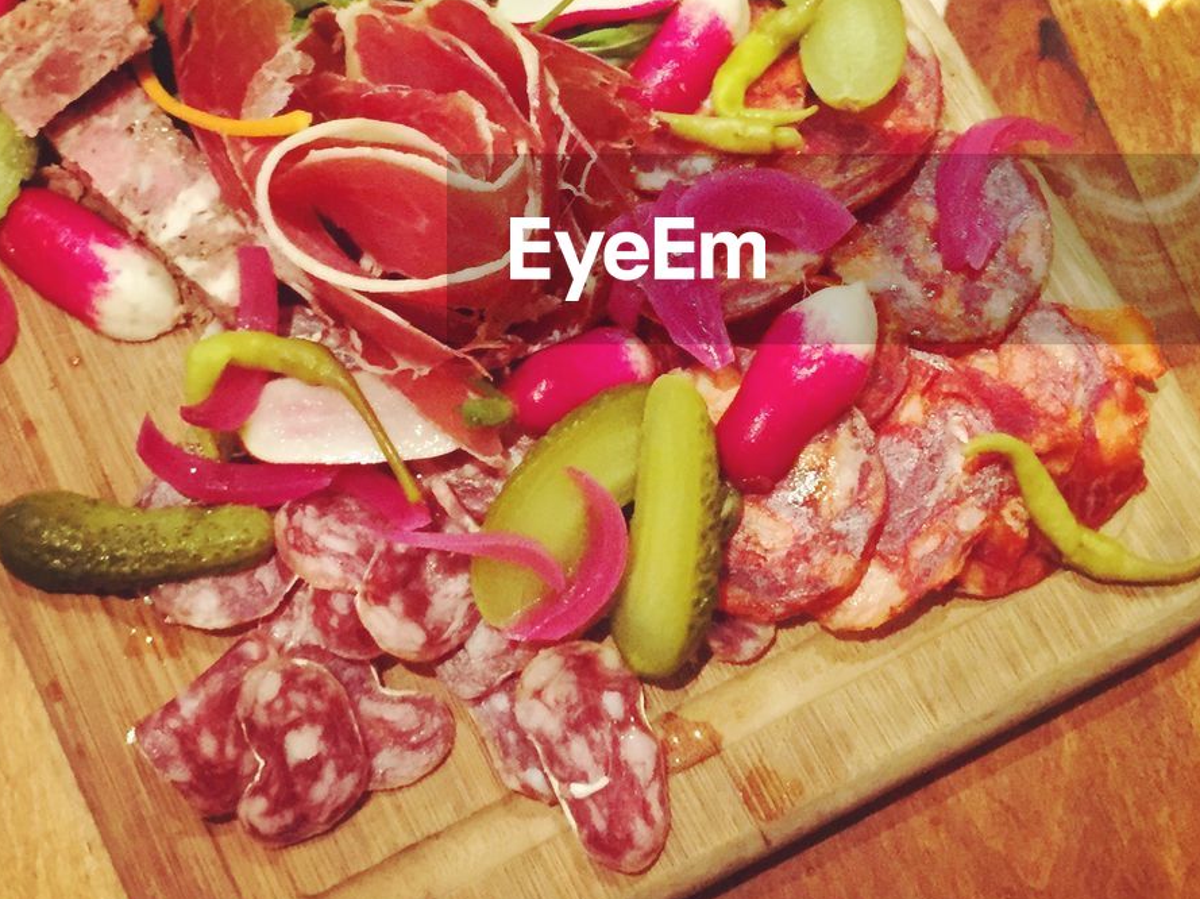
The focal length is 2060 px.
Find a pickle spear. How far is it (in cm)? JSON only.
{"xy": [674, 532], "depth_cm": 35.7}
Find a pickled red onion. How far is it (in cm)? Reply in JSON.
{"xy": [969, 181], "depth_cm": 38.5}
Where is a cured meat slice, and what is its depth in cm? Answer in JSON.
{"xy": [923, 496], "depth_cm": 37.2}
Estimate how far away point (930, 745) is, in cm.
37.1
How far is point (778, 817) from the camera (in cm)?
37.0
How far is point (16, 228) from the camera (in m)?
0.391
